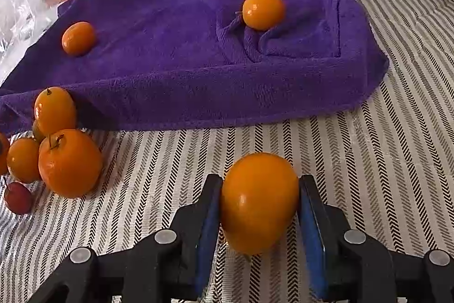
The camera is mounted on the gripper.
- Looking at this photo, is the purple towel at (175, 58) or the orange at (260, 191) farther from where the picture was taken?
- The purple towel, I'd say.
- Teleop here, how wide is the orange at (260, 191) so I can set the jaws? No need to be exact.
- About 3 cm across.
